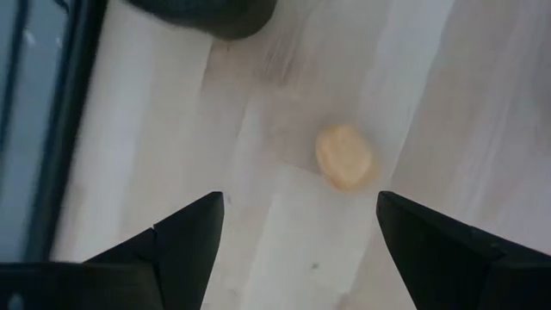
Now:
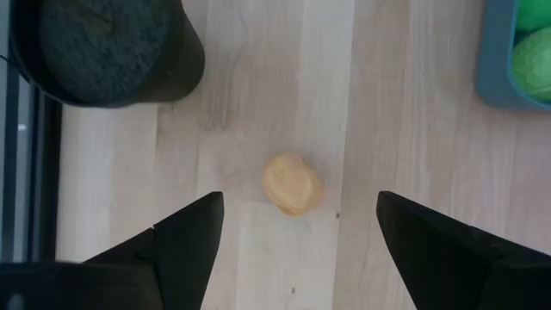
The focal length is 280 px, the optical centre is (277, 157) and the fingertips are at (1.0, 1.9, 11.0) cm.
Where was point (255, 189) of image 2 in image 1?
[301, 156]
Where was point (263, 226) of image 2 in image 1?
[303, 195]
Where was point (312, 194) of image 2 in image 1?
[367, 170]
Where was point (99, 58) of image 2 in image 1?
out of view
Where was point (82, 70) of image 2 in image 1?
out of view
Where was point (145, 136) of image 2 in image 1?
[192, 73]
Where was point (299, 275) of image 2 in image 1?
[325, 252]
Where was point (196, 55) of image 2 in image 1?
out of view
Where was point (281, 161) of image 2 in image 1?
[342, 132]
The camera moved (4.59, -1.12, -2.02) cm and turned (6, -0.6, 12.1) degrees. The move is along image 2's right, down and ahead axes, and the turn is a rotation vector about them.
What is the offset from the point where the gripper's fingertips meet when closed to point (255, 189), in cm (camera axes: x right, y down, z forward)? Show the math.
In image 1: (301, 156)
Lens distortion: small
Without the rotation = (301, 156) rotated by (-6, 0.6, -12.1) degrees = (306, 180)
Shift in x = 306 - 255 = 51 px
Pixels from centre = 306 - 277 = 29 px
Depth = (focal length × move right - pixels from centre × move ahead) / shift = (280 × 4.59 - 29 × (-2.02)) / 51 = (1285.2 - (-58.58)) / 51 = 1343.78 / 51 = 26.3 cm
Right of the camera = (x - centre x) × depth / focal length = (255 - 277) × 26.3 / 280 = -2.1 cm
Down from the camera = (y - centre y) × depth / focal length = (189 - 157) × 26.3 / 280 = 3.0 cm
Offset = (right, down, depth) - fingertips = (-2.1, 3.0, 26.3) - (1.0, 1.9, 11.0) = (-3.1, 1.1, 15.3) cm
Would closing now pinch that exact spot? no
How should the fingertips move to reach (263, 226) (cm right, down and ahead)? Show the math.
In image 1: (303, 195)
Lens distortion: small
Without the rotation = (303, 195) rotated by (-6, 0.6, -12.1) degrees = (317, 218)
Shift in x = 317 - 263 = 54 px
Pixels from centre = 317 - 277 = 40 px
Depth = (focal length × move right - pixels from centre × move ahead) / shift = (280 × 4.59 - 40 × (-2.02)) / 54 = (1285.2 - (-80.8)) / 54 = 1366 / 54 = 25.3 cm
Right of the camera = (x - centre x) × depth / focal length = (263 - 277) × 25.3 / 280 = -1.3 cm
Down from the camera = (y - centre y) × depth / focal length = (226 - 157) × 25.3 / 280 = 6.2 cm
Offset = (right, down, depth) - fingertips = (-1.3, 6.2, 25.3) - (1.0, 1.9, 11.0) = (-2.3, 4.3, 14.3) cm
Would closing now pinch that exact spot? no
